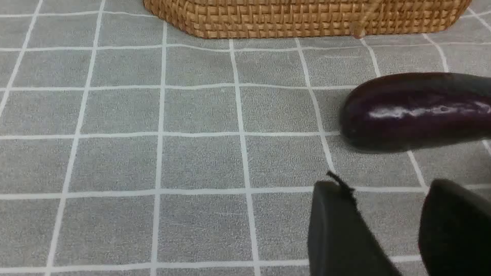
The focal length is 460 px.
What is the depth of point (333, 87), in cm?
30.0
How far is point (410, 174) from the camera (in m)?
0.254
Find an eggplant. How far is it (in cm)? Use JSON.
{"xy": [407, 111], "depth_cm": 24.3}
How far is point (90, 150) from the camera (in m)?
0.260
